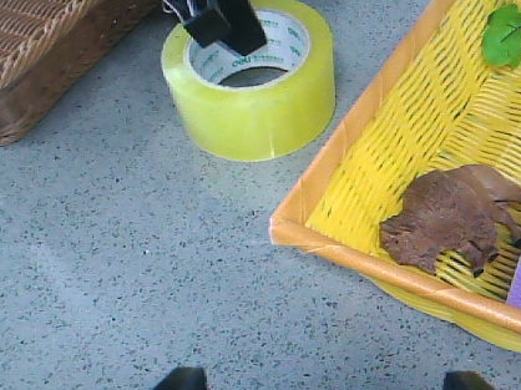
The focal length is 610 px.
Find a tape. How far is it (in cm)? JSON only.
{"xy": [267, 121], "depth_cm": 39.7}
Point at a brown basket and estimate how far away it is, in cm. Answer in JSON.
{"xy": [0, 21], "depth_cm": 48.8}
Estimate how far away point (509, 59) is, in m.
0.419
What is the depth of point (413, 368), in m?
0.315
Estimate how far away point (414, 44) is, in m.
0.347
